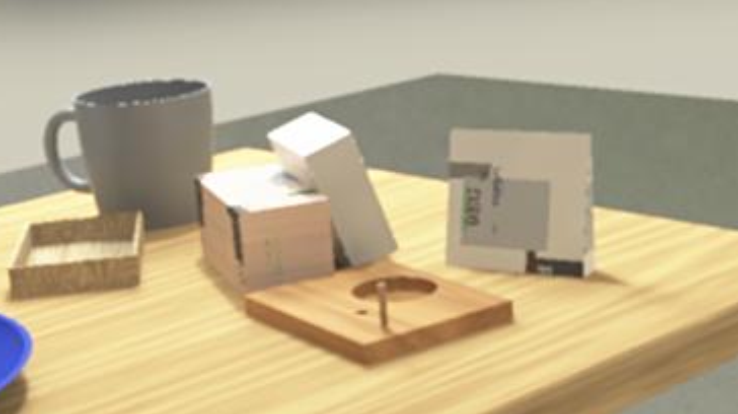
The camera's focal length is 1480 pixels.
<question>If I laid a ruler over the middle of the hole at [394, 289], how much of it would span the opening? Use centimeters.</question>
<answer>4.8 cm</answer>
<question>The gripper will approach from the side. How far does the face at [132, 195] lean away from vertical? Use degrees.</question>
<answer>9 deg</answer>
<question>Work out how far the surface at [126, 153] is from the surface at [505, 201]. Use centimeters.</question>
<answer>28.1 cm</answer>
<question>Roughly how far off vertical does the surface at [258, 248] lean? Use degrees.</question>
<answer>0 deg</answer>
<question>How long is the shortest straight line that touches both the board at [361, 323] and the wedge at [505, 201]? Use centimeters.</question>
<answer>3.7 cm</answer>
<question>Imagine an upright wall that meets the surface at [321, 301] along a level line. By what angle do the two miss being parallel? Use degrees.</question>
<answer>90 deg</answer>
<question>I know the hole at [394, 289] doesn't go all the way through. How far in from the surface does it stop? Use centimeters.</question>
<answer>0.8 cm</answer>
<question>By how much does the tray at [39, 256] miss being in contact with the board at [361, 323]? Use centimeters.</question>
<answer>10.1 cm</answer>
